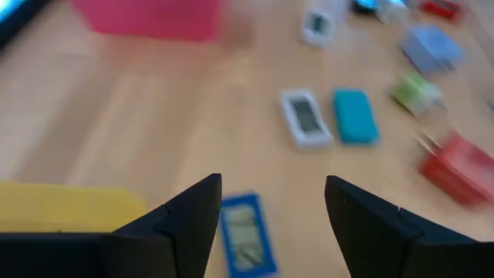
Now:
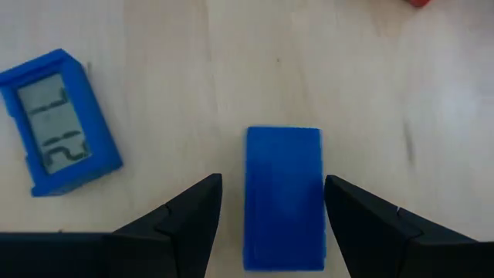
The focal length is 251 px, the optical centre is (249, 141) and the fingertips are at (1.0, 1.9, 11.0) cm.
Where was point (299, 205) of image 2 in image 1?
out of view
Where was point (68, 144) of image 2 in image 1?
[249, 251]
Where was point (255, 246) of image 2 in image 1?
out of view
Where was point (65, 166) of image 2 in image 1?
[248, 268]
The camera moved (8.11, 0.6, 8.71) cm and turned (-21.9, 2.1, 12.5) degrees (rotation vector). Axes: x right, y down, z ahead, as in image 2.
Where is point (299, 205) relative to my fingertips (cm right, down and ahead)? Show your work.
Same point in image 1: out of view, so can't triangulate
Depth by eye: about 10.5 cm
Right of the camera = (x - centre x) * depth / focal length = (299 - 249) * 10.5 / 251 = 2.1 cm
Down from the camera = (y - centre y) * depth / focal length = (205 - 141) * 10.5 / 251 = 2.7 cm
From the fingertips = (right, down, depth) - fingertips = (2.1, 2.7, 10.5) - (1.0, 1.9, 11.0) = (1.1, 0.8, -0.5) cm
Between the fingers? yes
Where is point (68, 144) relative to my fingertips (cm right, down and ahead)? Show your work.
Same point in image 1: (249, 251)
Lens distortion: small
With the camera's turn undone = (249, 251) rotated by (21.9, -2.1, -12.5) degrees = (252, 148)
Parallax in x = 252 - 68 = 184 px
Pixels from centre = 252 - 249 = 3 px
Depth = (focal length * move right - pixels from centre * move ahead) / parallax = (251 * 8.11 - 3 * 8.71) / 184 = (2035.61 - 26.13) / 184 = 2009.48 / 184 = 10.9 cm
Right of the camera = (x - centre x) * depth / focal length = (68 - 249) * 10.9 / 251 = -7.9 cm
Down from the camera = (y - centre y) * depth / focal length = (144 - 141) * 10.9 / 251 = 0.1 cm
From the fingertips = (right, down, depth) - fingertips = (-7.9, 0.1, 10.9) - (1.0, 1.9, 11.0) = (-8.9, -1.8, -0.1) cm
Between the fingers? no
